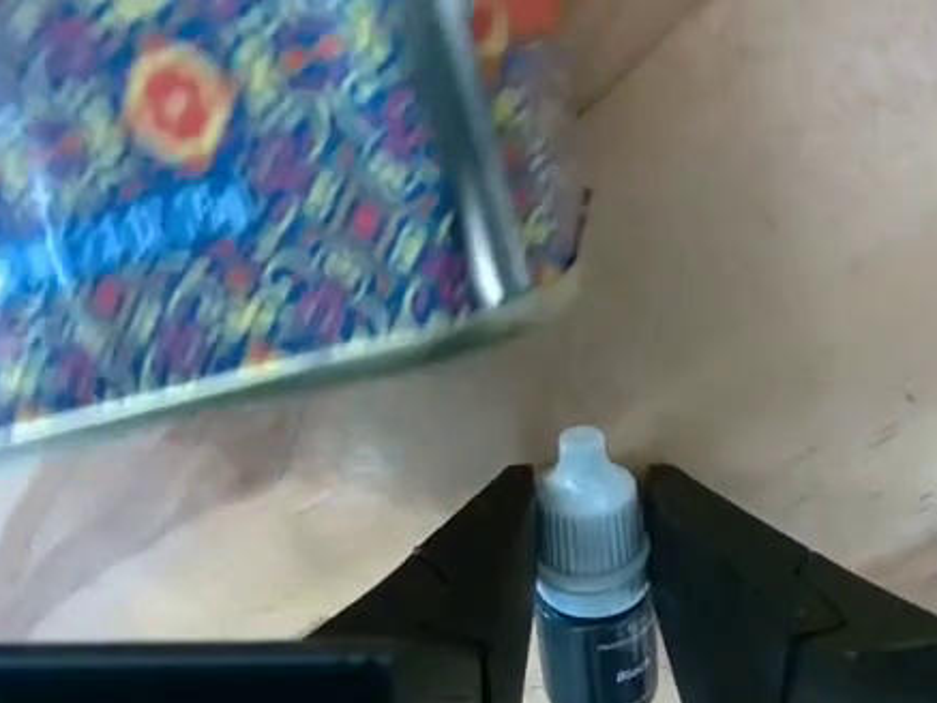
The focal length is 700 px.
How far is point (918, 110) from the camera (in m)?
0.080
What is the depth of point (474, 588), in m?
0.066
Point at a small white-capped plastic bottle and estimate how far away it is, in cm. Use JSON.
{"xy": [592, 609], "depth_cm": 9.8}
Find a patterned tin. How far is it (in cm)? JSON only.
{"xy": [211, 200], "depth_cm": 5.0}
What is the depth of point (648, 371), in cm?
9.9
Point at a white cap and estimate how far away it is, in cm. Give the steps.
Pixel: (592, 536)
Edges: (592, 427), (592, 594)
Size in pixels = 594 - 427 = 167 px
Physical size ≈ 2.3 cm
Distance = focal length * physical size / size in pixels = 700 * 2.3 / 167 = 9.6 cm
